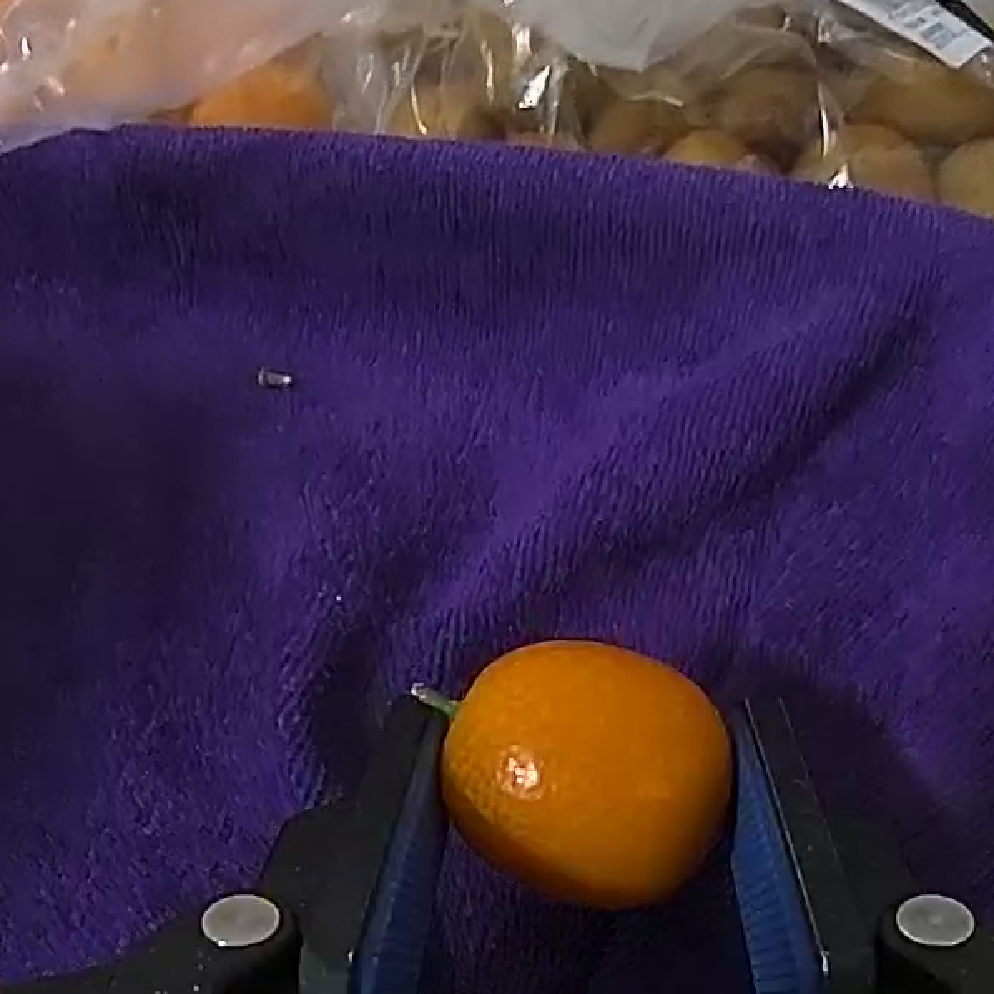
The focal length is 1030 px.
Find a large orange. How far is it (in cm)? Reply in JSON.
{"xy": [589, 763], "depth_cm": 10.1}
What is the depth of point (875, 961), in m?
0.07
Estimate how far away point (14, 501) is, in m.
0.16
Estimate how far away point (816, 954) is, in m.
0.07
